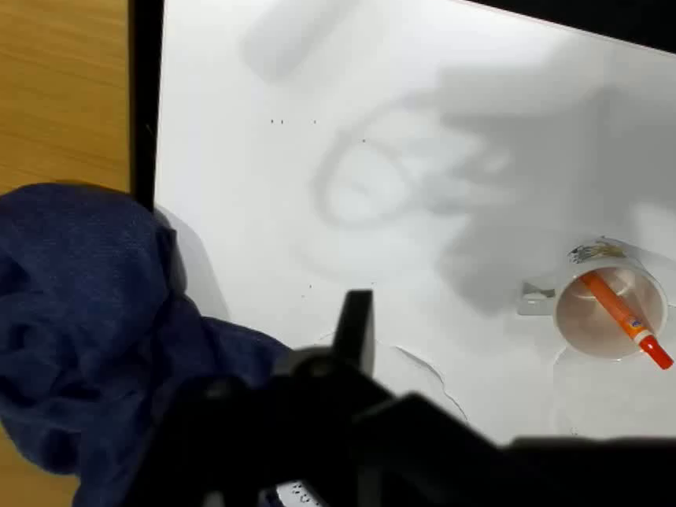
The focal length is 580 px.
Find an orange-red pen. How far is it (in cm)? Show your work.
Position in the image: (608, 298)
Edges: (586, 273), (669, 367)
Size in the image = sqrt((669 - 586)**2 + (367 - 273)**2) = 125 px
Physical size ~ 10.4 cm
Depth = focal length * physical size / size in the image = 580 * 10.4 / 125 = 48.3 cm
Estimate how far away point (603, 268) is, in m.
0.523
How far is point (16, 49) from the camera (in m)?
0.535
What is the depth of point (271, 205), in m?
0.595
